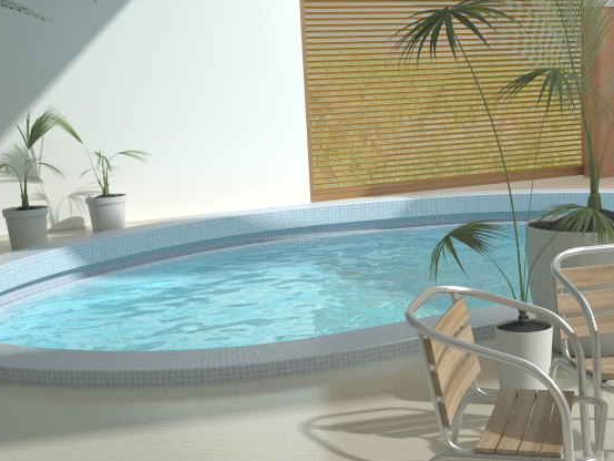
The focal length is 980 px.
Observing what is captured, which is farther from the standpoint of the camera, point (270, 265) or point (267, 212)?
point (267, 212)

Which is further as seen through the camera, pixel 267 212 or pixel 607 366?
pixel 267 212

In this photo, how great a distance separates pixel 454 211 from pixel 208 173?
2.79 m

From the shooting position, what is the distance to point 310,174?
11684mm

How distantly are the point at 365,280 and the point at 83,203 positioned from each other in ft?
12.1

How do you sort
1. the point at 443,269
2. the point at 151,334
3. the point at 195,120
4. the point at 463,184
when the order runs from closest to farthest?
the point at 151,334 → the point at 443,269 → the point at 195,120 → the point at 463,184

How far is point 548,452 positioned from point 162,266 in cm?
716

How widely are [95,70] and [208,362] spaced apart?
6.33 metres

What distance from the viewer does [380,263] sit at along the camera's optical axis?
9008 mm

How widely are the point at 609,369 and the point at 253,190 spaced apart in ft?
26.7

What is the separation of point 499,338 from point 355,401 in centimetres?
70

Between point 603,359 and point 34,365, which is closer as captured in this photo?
point 603,359

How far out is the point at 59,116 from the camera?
1032 centimetres

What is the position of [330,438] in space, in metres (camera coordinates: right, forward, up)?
(0.09, 3.86, -0.82)

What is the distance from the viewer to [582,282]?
3.56 metres

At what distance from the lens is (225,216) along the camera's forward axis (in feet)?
33.7

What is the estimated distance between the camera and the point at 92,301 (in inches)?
316

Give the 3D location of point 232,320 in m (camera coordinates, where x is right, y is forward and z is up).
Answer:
(-0.53, 7.08, -0.65)

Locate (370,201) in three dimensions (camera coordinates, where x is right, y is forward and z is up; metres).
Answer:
(0.71, 10.95, 0.33)

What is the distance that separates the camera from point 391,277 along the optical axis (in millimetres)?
8311

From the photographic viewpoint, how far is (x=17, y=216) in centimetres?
920

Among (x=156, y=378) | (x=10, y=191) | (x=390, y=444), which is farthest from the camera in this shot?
(x=10, y=191)

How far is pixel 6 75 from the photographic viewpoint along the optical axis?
33.1ft
